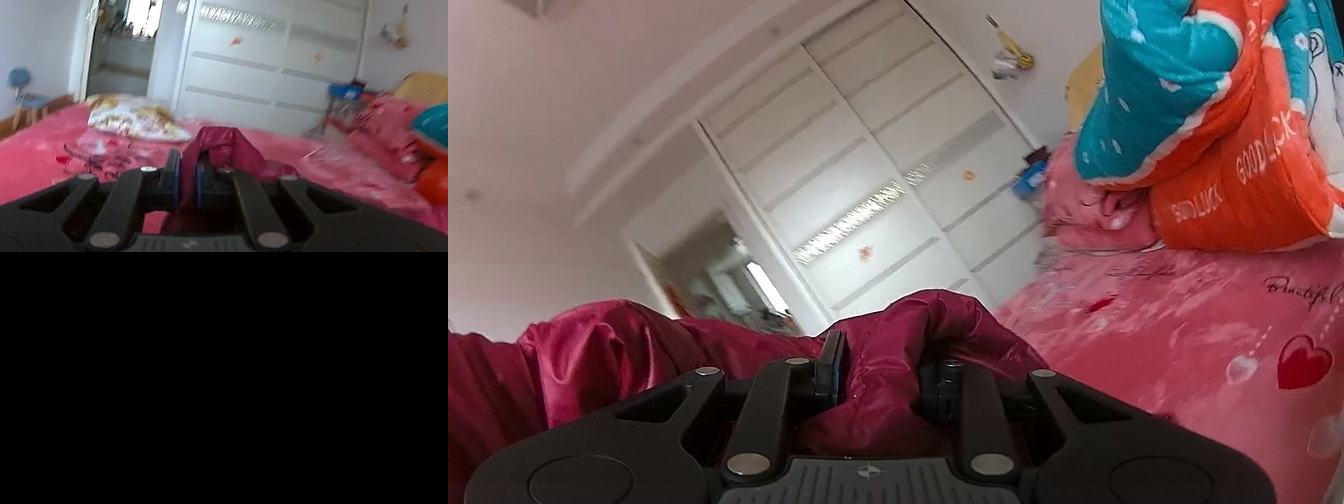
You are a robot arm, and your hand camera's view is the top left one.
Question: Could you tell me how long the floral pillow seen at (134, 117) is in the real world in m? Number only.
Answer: 0.31

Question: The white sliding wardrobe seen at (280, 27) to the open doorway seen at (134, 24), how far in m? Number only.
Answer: 1.44

